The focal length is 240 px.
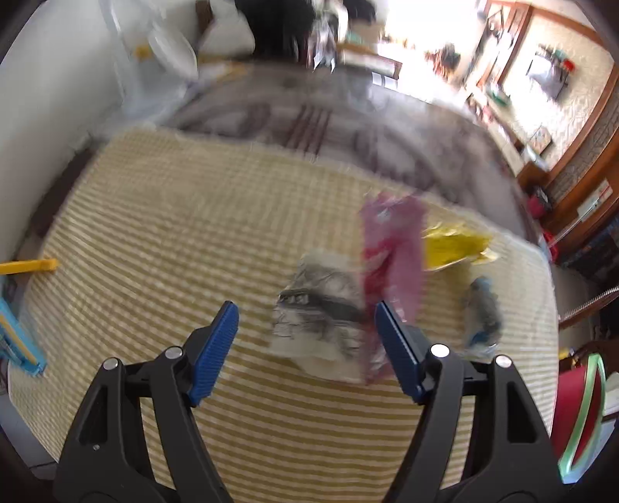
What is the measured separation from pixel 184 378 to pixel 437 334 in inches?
8.41

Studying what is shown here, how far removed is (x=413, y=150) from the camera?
13.15 inches

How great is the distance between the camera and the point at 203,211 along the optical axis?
23.0 cm

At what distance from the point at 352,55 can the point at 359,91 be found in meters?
1.566

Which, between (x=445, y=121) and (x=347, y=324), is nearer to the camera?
(x=347, y=324)

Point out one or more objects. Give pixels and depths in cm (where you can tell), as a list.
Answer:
- pink wrapper (390, 255): 17.4 cm
- crumpled grey-white wrapper (316, 308)
- striped cloth (162, 216): 22.0 cm

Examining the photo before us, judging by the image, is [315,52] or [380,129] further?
[315,52]

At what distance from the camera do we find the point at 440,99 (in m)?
2.445

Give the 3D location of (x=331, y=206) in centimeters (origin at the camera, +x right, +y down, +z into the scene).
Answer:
(2.5, -3.9, 25.1)

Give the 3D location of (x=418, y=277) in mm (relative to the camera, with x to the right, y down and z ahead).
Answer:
(86, 26, 170)

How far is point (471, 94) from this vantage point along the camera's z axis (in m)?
2.571

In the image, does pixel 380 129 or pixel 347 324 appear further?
pixel 380 129

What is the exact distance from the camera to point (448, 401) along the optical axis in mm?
47

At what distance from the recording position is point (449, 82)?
10.474ft

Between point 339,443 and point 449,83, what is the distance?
201.04 inches

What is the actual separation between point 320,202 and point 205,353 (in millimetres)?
204

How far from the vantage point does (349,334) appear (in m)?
0.153

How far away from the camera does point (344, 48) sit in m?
1.395
